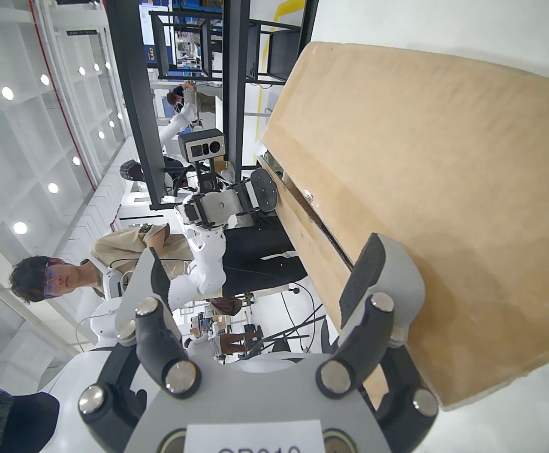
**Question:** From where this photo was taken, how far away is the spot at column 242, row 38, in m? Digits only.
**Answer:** 0.552

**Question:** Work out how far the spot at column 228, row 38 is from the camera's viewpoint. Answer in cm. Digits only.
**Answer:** 69.8

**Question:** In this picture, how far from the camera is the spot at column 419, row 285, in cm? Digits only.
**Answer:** 7.4

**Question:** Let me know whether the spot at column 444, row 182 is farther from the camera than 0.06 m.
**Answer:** yes

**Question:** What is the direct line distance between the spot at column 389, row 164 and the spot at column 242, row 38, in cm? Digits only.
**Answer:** 67.6

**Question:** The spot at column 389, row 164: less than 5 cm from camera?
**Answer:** no

